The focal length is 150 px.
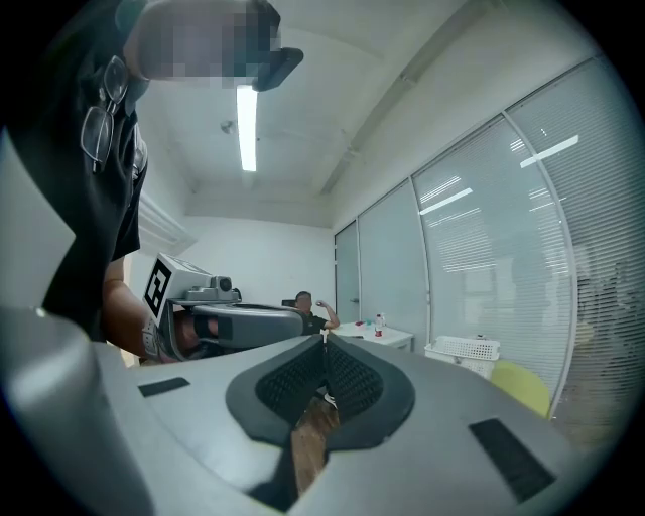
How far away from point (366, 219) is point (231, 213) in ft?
8.655

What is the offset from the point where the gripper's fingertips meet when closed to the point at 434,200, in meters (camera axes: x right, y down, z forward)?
(1.076, -0.599, 1.100)

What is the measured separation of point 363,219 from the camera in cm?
236.3

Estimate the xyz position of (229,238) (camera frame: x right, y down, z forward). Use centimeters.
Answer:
(-182.7, -37.4, 271.1)

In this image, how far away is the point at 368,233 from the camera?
221.2 cm

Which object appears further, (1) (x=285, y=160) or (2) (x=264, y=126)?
(1) (x=285, y=160)

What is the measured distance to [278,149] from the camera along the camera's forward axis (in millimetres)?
2344

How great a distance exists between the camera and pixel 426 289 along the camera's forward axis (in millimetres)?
1235

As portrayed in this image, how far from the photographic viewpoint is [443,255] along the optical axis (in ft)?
3.687

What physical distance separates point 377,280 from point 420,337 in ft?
2.897

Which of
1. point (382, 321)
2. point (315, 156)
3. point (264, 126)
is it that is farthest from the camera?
point (315, 156)

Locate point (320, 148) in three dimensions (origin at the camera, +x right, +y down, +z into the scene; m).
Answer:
(-0.025, -1.957, 2.402)

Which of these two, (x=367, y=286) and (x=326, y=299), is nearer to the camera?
(x=367, y=286)

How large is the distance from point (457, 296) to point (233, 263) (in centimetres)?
324.6

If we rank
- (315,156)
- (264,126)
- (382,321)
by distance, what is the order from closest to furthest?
(382,321)
(264,126)
(315,156)

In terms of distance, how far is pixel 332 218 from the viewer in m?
3.491

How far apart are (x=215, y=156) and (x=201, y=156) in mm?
287

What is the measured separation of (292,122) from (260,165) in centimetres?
111.4

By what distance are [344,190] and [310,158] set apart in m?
0.929

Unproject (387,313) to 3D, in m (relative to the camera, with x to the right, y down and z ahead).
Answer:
(0.790, 0.687, 1.703)

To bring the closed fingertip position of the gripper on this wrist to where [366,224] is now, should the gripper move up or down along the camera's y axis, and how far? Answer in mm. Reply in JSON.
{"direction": "up", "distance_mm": 565}

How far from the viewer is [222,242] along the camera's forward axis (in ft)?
8.701

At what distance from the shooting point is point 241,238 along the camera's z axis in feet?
9.148

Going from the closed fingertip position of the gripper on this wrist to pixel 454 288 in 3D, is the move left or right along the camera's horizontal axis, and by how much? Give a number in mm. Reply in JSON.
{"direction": "right", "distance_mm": 1087}

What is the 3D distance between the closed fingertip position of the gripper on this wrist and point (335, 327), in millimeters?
1708

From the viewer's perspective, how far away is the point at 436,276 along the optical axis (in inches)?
46.24

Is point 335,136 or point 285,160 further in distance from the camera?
point 285,160
